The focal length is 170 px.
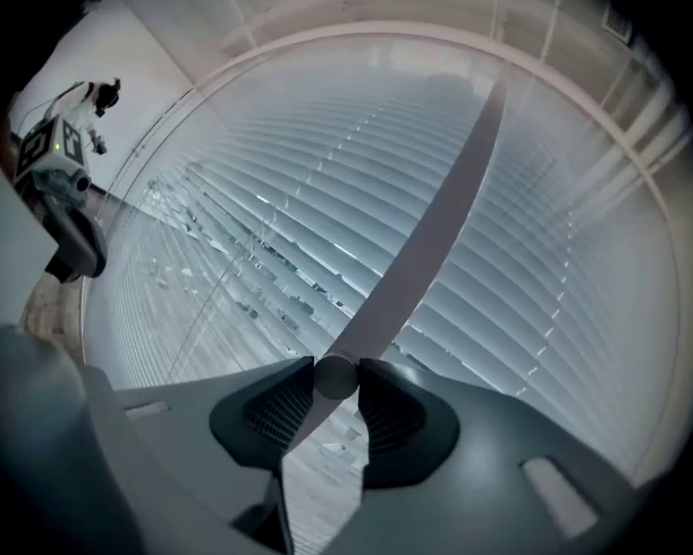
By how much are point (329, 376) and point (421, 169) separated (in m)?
0.23

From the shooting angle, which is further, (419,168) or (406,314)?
(419,168)

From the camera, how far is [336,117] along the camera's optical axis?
24.5 cm

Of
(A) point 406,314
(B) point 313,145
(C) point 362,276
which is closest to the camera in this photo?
(A) point 406,314

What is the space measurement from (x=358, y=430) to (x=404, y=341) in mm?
83

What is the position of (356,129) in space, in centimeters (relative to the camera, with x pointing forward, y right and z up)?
(22.5, 1.8, 23.5)

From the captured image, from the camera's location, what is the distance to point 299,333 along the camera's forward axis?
0.514 ft

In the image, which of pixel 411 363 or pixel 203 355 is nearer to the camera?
pixel 411 363

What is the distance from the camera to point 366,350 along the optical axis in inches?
4.53

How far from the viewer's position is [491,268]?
13.8 cm

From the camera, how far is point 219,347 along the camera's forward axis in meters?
0.17

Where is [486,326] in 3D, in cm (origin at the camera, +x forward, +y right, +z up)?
(12.9, 12.6, -4.4)

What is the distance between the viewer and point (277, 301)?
0.17 m

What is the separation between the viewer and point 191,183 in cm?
25.9

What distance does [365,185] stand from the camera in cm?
19.0

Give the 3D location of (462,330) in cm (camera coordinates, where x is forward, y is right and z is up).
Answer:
(13.0, 10.0, -4.6)

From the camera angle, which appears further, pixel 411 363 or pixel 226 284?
pixel 226 284

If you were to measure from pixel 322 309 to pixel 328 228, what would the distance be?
8.7 cm

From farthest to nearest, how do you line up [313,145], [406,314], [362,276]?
[313,145], [362,276], [406,314]

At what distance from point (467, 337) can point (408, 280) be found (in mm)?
78

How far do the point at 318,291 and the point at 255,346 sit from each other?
3.56 inches

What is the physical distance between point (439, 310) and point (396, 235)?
0.264ft

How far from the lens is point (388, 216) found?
0.17 metres
